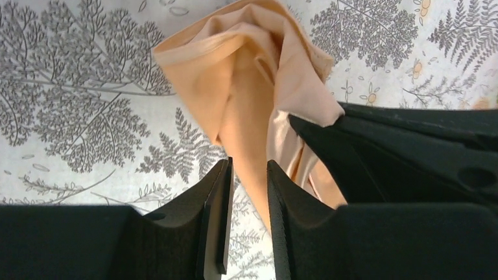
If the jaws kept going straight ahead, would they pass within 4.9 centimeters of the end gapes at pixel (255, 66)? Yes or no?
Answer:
Yes
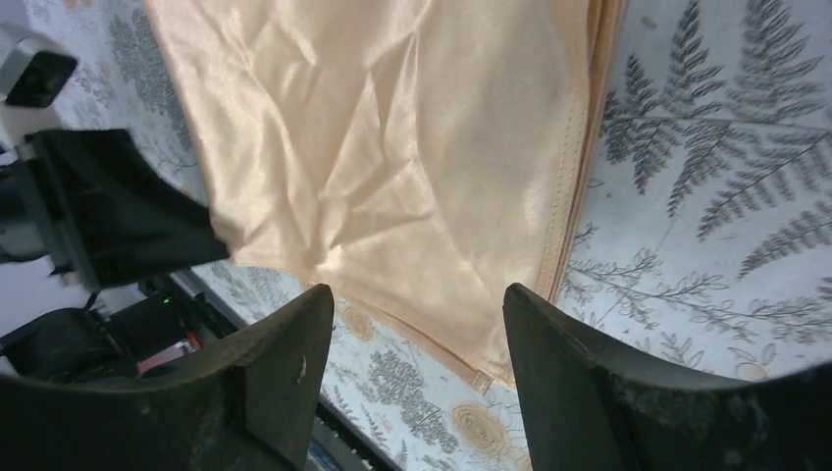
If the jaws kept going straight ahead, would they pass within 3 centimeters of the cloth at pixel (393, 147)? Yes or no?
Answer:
Yes
